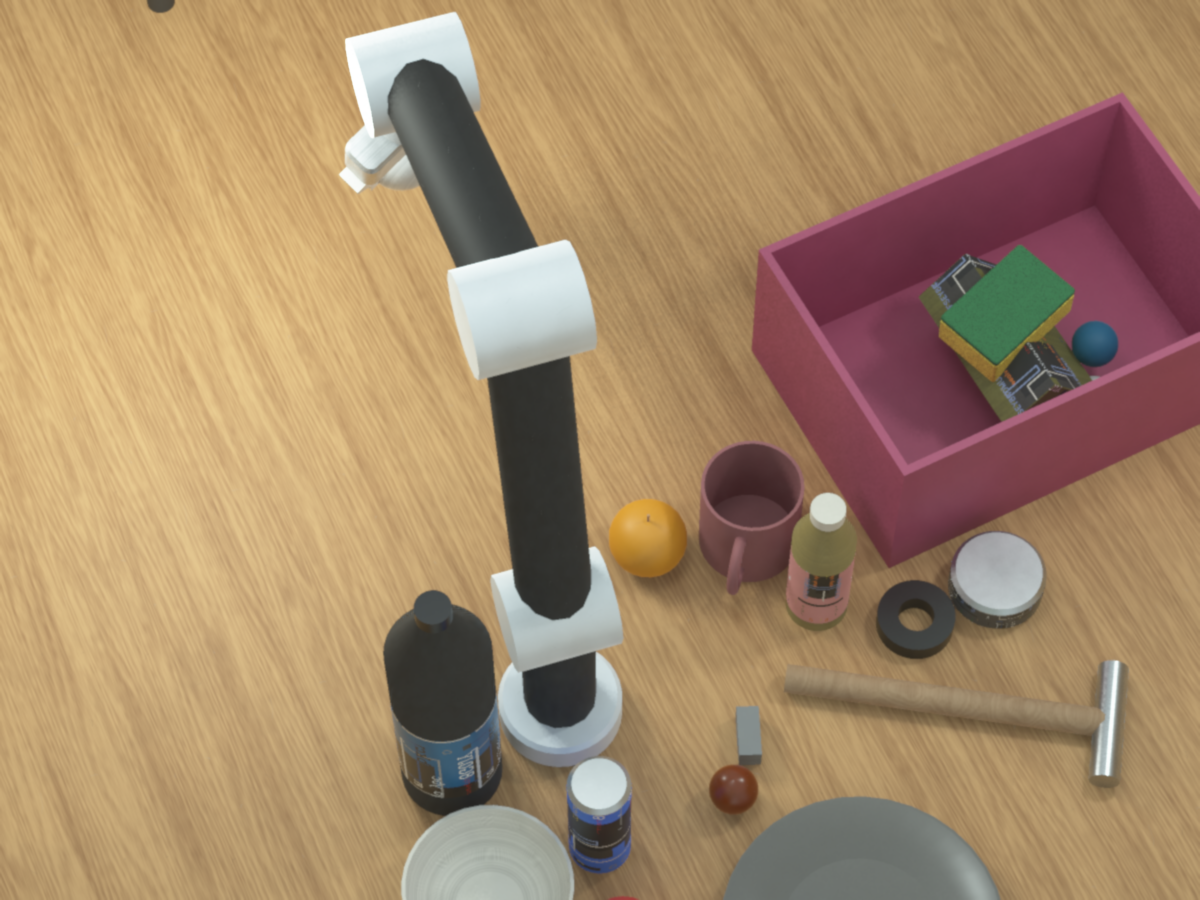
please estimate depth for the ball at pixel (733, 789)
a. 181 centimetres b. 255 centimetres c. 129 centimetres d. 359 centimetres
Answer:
b
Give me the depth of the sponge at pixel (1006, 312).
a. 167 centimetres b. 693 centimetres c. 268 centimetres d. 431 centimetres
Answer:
c
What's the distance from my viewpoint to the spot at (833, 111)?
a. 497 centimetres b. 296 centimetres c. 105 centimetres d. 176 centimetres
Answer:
b
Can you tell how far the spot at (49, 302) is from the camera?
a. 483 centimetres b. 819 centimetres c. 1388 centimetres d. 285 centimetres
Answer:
d
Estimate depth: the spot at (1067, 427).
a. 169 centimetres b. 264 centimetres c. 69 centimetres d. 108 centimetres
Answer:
b
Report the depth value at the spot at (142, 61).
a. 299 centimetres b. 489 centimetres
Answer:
a
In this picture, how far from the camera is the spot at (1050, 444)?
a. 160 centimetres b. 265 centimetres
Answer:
b
